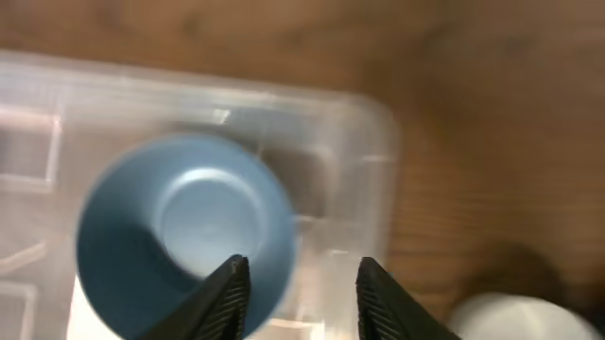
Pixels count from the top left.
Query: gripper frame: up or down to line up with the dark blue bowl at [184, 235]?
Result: Shift down.
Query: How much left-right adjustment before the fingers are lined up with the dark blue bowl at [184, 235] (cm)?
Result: About 11.0 cm to the left.
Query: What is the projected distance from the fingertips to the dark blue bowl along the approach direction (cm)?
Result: I'd say 16.5 cm.
